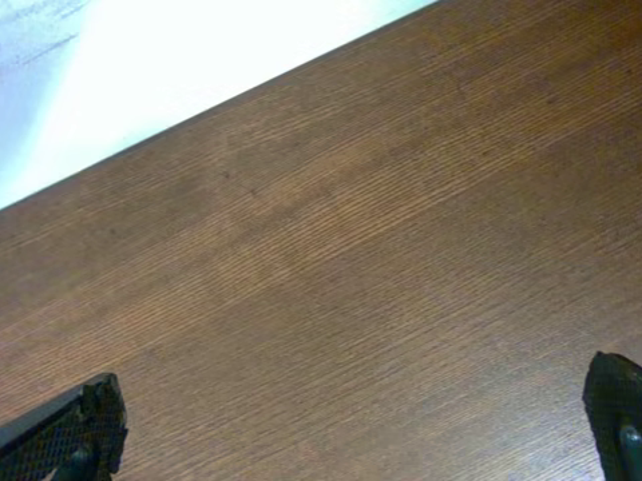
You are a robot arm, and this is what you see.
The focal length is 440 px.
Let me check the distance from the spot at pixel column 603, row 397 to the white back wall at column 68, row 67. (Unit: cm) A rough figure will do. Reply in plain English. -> That's roughly 32 cm.
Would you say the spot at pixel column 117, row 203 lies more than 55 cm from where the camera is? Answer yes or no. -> No
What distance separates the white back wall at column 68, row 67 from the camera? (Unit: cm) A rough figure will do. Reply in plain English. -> Around 27 cm.
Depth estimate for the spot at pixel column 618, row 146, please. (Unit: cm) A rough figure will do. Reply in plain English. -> The depth is 31 cm.
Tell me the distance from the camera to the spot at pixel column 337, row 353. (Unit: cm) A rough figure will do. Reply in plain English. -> Maybe 30 cm.
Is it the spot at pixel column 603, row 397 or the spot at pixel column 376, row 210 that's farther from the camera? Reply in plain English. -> The spot at pixel column 376, row 210 lies farther out.
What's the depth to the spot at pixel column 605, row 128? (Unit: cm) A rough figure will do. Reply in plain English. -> Its depth is about 31 cm.
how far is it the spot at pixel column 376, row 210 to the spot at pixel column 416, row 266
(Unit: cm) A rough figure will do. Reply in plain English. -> Somewhere around 5 cm.
